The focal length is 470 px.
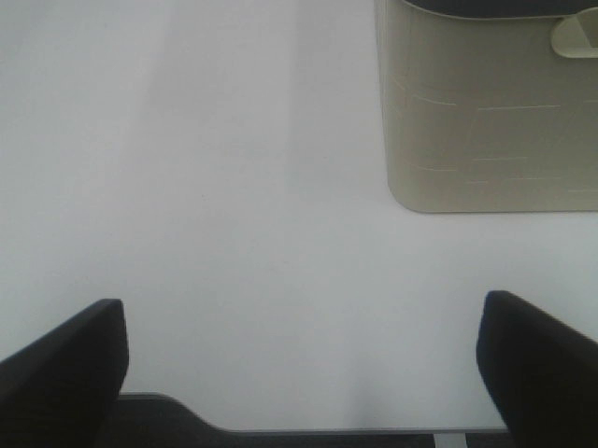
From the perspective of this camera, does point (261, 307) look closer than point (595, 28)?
Yes

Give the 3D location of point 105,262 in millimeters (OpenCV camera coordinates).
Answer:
(-160, 45, 389)

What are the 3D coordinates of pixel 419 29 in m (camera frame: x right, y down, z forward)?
(0.062, -0.093, 0.244)

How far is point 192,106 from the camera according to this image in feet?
1.577

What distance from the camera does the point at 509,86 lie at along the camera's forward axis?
26.1 centimetres

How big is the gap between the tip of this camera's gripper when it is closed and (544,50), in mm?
204

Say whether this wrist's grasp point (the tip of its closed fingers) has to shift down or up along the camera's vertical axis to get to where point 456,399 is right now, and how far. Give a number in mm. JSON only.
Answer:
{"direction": "down", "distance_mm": 95}

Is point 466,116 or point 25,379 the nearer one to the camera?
point 25,379

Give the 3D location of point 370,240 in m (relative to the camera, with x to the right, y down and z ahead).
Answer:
(0.058, 0.026, 0.381)

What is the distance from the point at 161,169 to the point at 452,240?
0.267 metres

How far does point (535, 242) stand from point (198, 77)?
0.364 m

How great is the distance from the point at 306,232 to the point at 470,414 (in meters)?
0.176

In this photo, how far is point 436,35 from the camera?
0.240m

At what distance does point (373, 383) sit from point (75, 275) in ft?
0.820

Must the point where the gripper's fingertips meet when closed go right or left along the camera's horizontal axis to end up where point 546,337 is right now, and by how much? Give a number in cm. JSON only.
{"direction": "right", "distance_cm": 4.8}

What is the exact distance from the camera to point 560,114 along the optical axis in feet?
0.913

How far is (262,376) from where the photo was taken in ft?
1.079

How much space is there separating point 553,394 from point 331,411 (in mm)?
245

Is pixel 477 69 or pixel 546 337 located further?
pixel 477 69

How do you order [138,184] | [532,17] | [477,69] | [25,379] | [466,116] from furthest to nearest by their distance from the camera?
[138,184]
[466,116]
[477,69]
[532,17]
[25,379]

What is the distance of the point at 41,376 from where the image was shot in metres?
0.083

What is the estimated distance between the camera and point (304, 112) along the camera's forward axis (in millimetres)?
465

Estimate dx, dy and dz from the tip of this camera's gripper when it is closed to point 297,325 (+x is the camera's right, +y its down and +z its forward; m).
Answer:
(-0.001, 0.056, 0.226)

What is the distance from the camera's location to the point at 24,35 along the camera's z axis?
0.567 metres

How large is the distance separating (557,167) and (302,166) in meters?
0.203

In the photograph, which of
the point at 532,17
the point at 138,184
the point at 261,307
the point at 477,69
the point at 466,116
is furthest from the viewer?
the point at 138,184

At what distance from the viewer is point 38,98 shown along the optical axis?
50.3 centimetres
